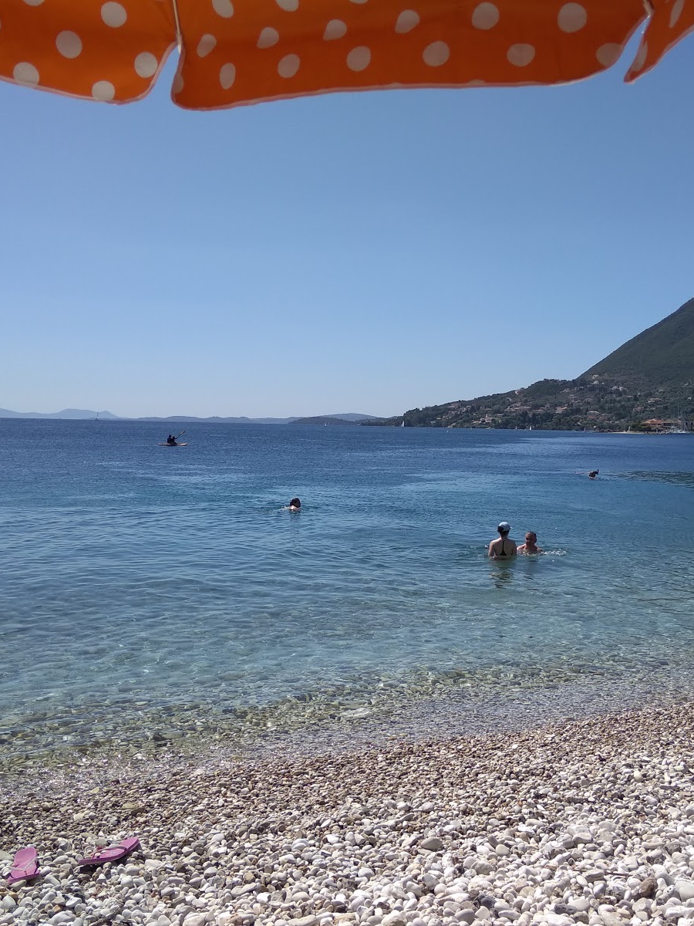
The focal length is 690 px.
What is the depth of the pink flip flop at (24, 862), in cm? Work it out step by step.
Opposite edges: (23, 848), (23, 880)
Real size ≈ 24.0 cm
Size in the image = 880 - 848 = 32 px
Distance = focal length * real size / size in the image = 690 * 24.0 / 32 = 517.5 cm
